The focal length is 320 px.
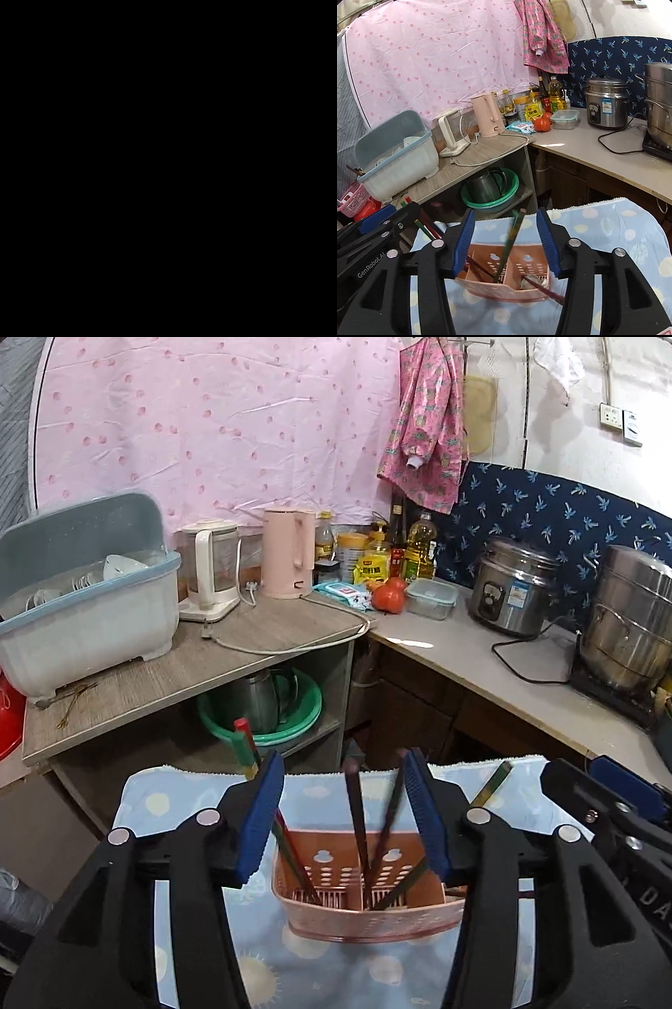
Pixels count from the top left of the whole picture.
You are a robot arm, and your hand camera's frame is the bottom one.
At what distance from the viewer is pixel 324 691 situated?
0.959 metres

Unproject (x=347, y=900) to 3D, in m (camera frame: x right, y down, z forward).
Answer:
(0.011, 0.250, 0.285)

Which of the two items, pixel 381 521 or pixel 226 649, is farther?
pixel 381 521

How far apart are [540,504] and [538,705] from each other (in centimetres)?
73.2

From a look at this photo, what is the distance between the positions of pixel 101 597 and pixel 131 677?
0.531 feet

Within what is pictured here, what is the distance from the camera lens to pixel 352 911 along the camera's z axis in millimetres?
166

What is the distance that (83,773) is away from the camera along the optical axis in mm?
530

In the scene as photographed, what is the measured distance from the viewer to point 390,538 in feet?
3.493

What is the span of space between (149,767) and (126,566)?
530 mm

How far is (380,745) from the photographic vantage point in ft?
3.642

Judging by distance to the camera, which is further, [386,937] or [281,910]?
[281,910]

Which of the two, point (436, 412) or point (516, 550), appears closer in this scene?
point (516, 550)

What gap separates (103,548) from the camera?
524 millimetres

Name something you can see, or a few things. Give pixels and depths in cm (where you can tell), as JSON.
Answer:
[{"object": "steel steamer pot", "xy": [636, 615]}, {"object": "wooden counter", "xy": [217, 668], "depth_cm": 54.8}, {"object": "blue spotted cloth", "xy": [332, 967]}, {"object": "rice cooker", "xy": [514, 591], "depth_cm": 75.1}, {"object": "pink kettle", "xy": [290, 554], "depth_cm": 78.5}, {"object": "blue dish rack", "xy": [82, 615], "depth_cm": 39.2}]

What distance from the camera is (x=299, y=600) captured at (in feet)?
2.756

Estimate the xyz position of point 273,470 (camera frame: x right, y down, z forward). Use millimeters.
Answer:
(-183, -585, 775)

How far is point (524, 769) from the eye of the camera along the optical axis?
0.456m

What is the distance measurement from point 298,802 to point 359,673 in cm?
63.8
